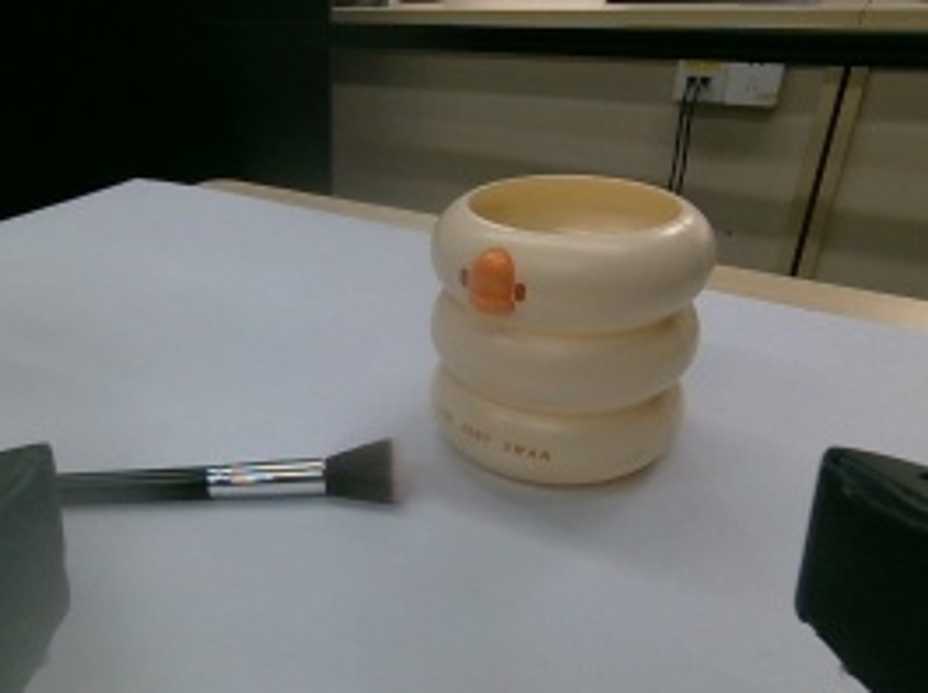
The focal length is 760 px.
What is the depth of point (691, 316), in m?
0.275
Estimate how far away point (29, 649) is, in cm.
7.9
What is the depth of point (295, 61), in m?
1.340
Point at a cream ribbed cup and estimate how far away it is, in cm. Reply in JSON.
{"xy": [576, 253], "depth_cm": 24.5}
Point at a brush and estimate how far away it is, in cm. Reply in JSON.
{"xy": [351, 474], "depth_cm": 28.9}
